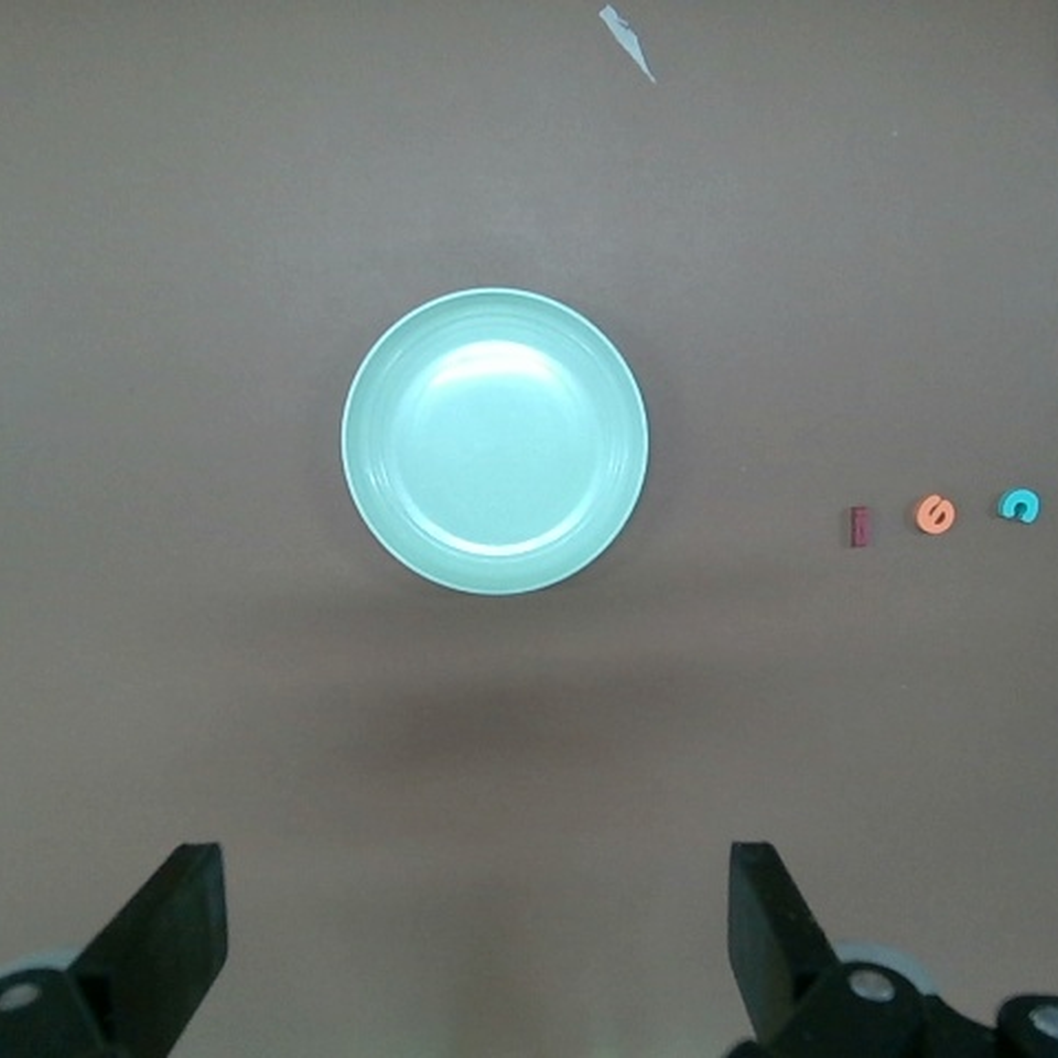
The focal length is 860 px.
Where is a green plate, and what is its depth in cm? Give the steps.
Location: (494, 435)
Endpoints: (494, 289), (494, 594)
Span in pixels = 594 - 289 = 305 px
Actual span ≈ 19.6 cm
Depth = focal length · actual span / span in pixels = 860 · 19.6 / 305 = 55.3 cm
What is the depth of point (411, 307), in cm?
56.1
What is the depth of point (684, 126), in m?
0.545
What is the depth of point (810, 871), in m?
0.630
